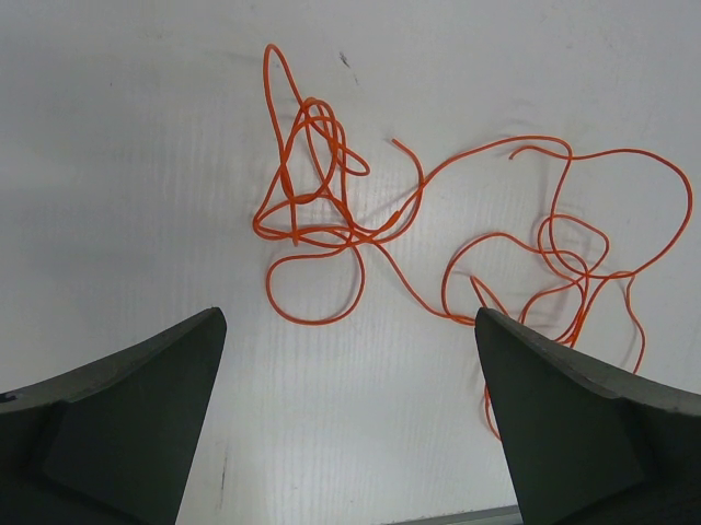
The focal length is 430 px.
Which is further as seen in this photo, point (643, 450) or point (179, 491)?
point (179, 491)

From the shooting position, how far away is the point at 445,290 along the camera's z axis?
0.25 metres

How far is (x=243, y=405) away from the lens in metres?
0.23

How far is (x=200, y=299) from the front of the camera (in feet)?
0.71

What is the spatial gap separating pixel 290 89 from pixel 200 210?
0.237 ft

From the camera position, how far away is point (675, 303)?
30.8 centimetres

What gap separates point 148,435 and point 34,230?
0.14 meters

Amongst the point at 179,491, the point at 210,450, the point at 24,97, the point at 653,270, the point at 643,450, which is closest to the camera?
the point at 643,450

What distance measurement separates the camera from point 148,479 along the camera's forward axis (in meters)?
0.10

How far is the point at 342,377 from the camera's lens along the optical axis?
0.25 meters

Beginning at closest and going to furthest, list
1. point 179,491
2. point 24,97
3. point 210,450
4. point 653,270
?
1. point 179,491
2. point 24,97
3. point 210,450
4. point 653,270

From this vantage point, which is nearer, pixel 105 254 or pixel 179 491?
pixel 179 491

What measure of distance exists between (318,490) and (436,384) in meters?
0.10

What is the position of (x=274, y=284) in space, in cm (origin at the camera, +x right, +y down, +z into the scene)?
(-3.3, 0.8, 22.5)

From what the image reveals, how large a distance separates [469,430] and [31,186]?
276 mm

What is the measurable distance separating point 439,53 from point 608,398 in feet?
0.66

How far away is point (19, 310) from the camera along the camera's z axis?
197 millimetres

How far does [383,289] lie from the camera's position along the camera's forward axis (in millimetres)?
242

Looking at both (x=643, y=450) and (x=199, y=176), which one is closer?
(x=643, y=450)

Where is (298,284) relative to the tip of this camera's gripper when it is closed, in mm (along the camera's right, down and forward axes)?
(-19, -9, 79)

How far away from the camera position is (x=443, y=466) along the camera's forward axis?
282 millimetres

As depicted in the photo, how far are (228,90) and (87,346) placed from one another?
0.452 feet

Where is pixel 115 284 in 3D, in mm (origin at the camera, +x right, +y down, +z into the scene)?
(-104, 7, 205)

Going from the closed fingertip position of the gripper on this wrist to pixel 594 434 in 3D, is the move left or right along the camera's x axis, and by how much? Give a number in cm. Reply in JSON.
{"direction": "right", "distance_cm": 4.8}

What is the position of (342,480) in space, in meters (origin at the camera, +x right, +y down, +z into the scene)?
(0.003, 0.129, 0.263)

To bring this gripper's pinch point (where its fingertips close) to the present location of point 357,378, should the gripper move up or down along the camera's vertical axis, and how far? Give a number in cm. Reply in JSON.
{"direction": "down", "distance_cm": 4.6}

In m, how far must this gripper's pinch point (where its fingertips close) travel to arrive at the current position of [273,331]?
0.09
